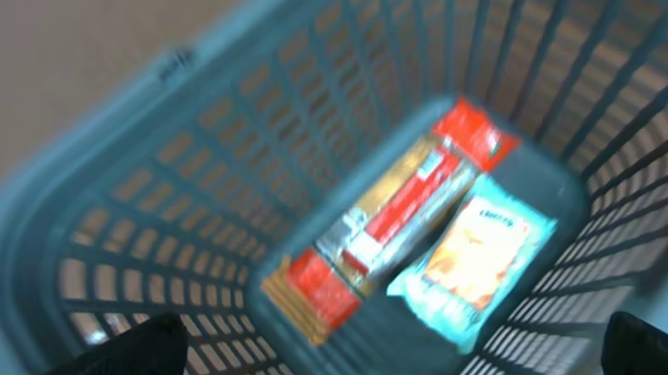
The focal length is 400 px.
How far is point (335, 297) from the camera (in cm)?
39.5
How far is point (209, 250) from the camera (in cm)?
36.4
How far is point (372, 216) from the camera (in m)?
0.415
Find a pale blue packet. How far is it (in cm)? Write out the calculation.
Position in the image: (455, 284)
Opposite edges: (425, 323), (523, 202)
Apparent size = √((523 - 425)² + (323 - 202)²) = 156 px
Real size ≈ 12.5 cm
Distance = focal length × real size / apparent size = 400 × 12.5 / 156 = 32.1 cm
